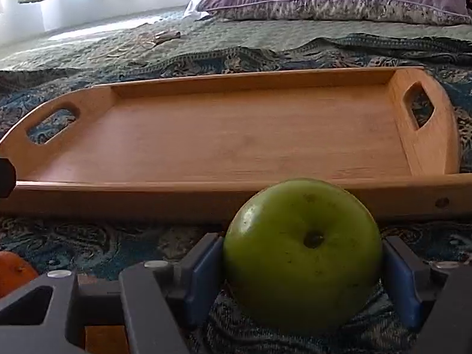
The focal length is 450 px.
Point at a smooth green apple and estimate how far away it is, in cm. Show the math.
Pixel: (303, 254)
Edge pixels: (223, 246), (381, 267)
Span in pixels = sqrt((381 - 223)^2 + (267 - 246)^2) = 159 px
Real span ≈ 4.5 cm
Distance = focal length * real span / span in pixels = 450 * 4.5 / 159 = 12.7 cm
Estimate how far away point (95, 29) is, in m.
1.423
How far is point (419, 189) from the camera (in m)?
0.231
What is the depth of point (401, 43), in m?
0.587
